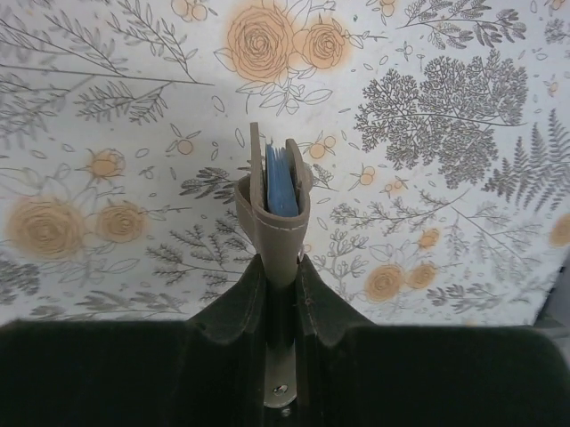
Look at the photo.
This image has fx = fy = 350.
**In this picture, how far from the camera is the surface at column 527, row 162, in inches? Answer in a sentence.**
The camera sees the surface at column 527, row 162 at a depth of 12 inches.

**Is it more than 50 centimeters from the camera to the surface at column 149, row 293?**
No

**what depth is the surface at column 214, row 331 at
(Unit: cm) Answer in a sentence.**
Along the camera's viewing axis, the surface at column 214, row 331 is 7 centimeters out.

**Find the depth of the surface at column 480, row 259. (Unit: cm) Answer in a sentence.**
Relative to the camera, the surface at column 480, row 259 sits at a depth of 34 centimeters.

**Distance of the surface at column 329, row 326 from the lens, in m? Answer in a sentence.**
The estimated depth of the surface at column 329, row 326 from the camera is 0.08 meters.

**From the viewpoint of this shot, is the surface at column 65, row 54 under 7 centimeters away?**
No

